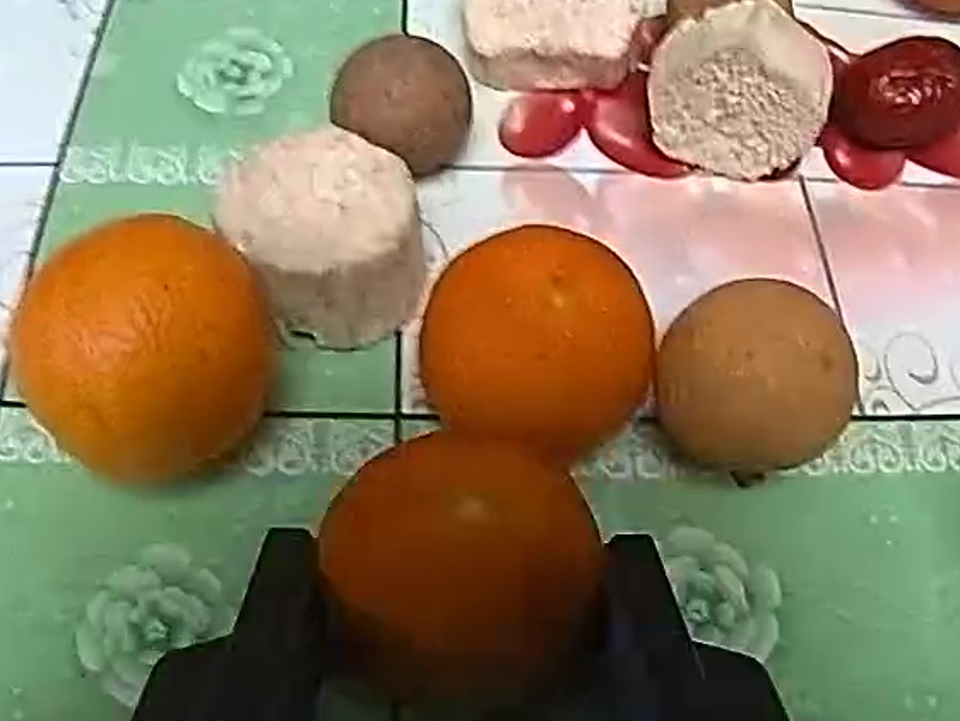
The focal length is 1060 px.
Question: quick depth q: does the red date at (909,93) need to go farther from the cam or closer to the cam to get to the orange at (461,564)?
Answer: closer

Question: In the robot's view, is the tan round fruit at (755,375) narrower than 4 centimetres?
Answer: yes

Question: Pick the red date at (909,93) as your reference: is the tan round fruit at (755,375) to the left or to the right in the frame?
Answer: left

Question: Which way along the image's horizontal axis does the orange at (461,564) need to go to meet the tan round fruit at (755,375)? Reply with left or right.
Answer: right

